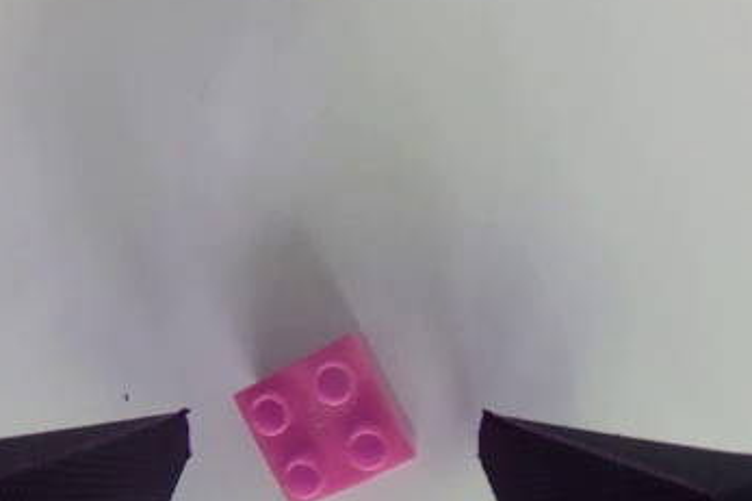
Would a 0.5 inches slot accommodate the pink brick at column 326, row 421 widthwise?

nope

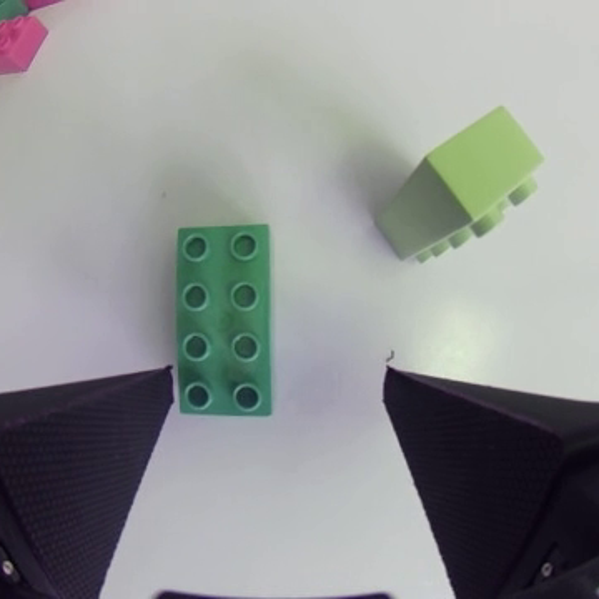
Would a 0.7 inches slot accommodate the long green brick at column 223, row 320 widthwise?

nope

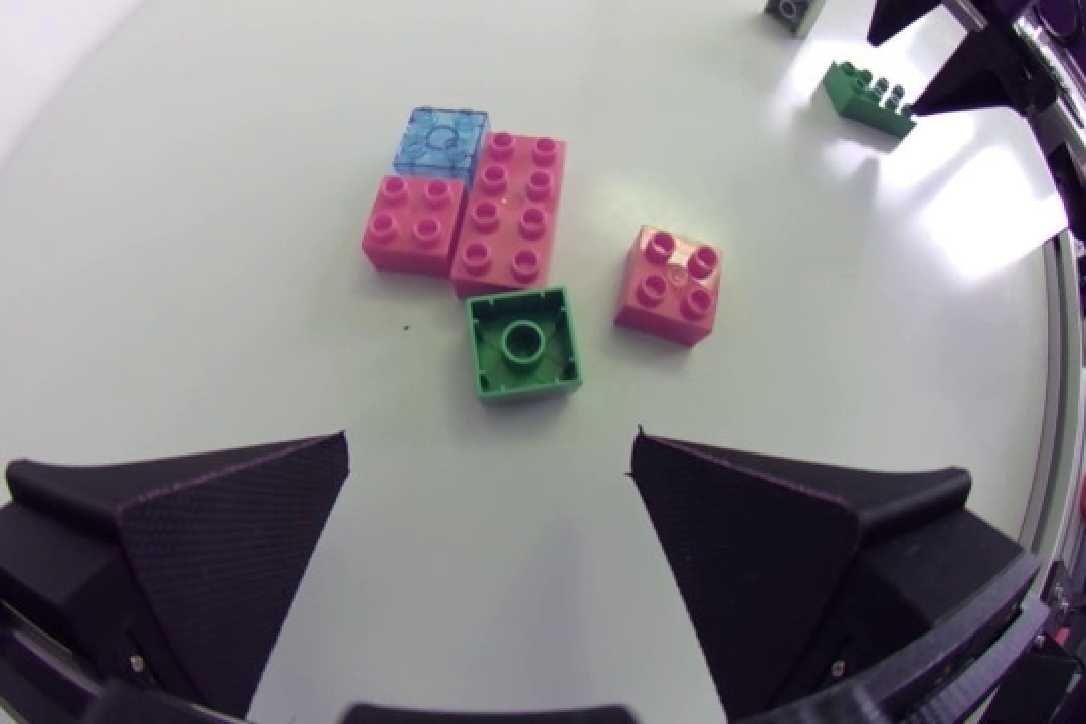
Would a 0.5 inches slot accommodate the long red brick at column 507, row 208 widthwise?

nope

